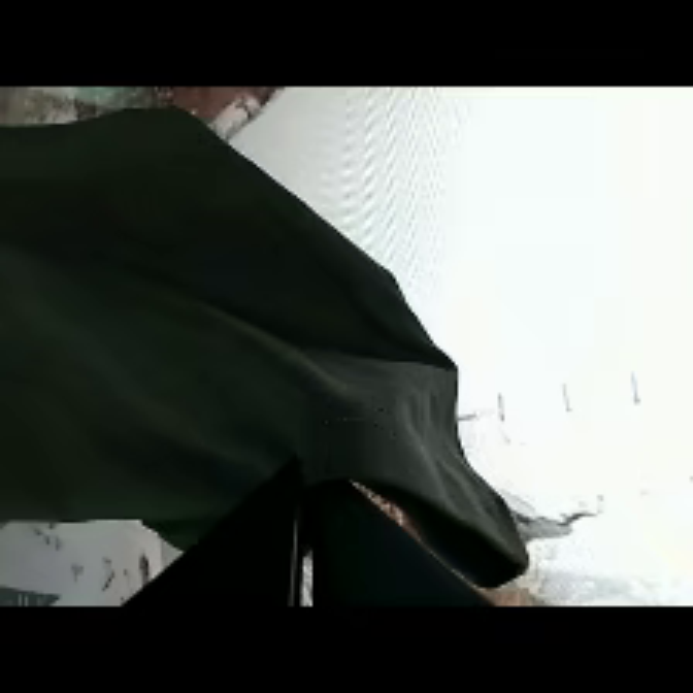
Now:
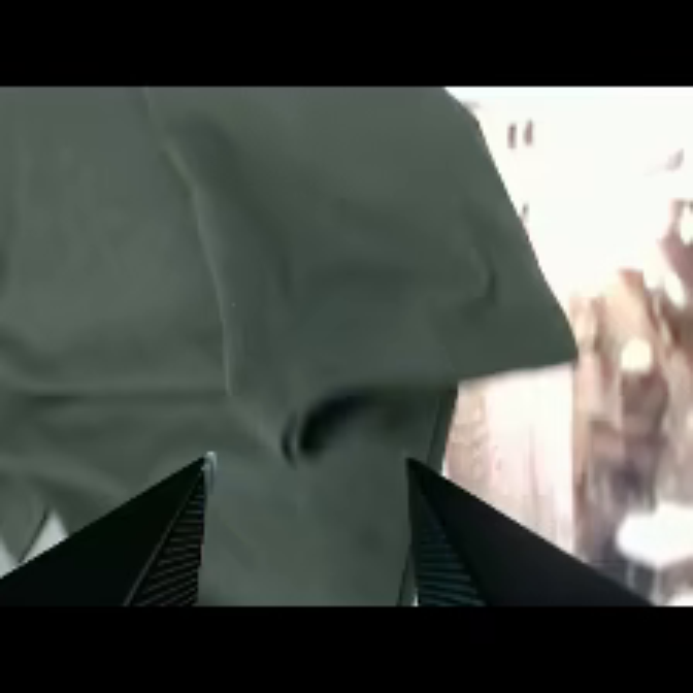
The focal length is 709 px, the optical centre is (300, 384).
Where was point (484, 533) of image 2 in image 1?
on the gripper
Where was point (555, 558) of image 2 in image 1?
on the gripper
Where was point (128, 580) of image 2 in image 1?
on the gripper
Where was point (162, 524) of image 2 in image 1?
on the gripper
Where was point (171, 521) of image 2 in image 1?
on the gripper
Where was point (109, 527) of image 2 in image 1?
on the gripper
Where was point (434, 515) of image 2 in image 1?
on the gripper
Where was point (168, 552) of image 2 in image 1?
on the gripper
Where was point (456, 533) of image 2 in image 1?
on the gripper
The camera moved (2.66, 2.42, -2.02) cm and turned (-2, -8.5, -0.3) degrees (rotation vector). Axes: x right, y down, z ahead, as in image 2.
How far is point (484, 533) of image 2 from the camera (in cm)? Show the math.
Same point in image 1: it moves with the camera, so can't triangulate
Depth by eye ≈ 15.1 cm
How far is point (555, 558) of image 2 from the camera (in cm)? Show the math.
Same point in image 1: it moves with the camera, so can't triangulate
Depth by eye ≈ 14.0 cm
